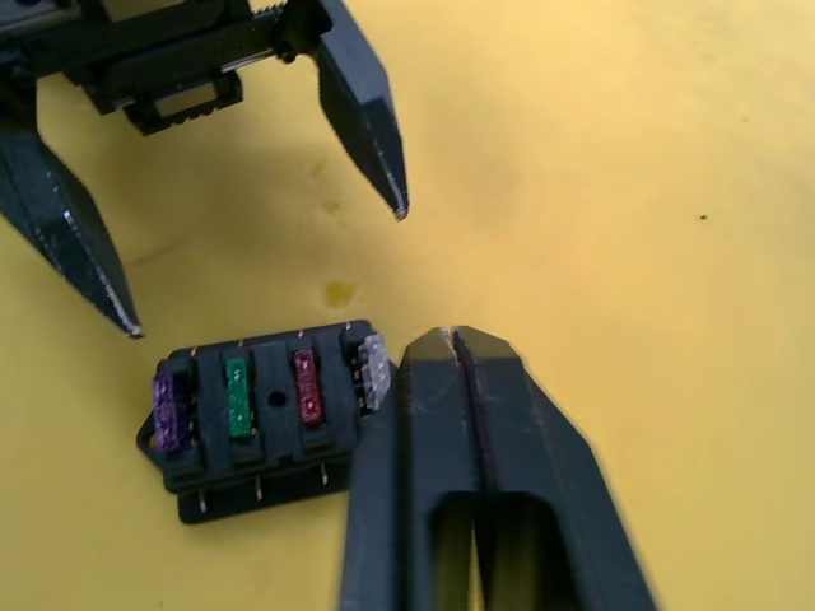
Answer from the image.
**Question:** Suppose the frame gets spun around a half turn. Would the purple fuse at <171, 435> then be to the left or right of the red fuse at <310, 404>?
**Answer:** right

**Question:** Which word wrongly describes where the red fuse at <310, 404> is relative to the purple fuse at <171, 435>, right or left?
**Answer:** left

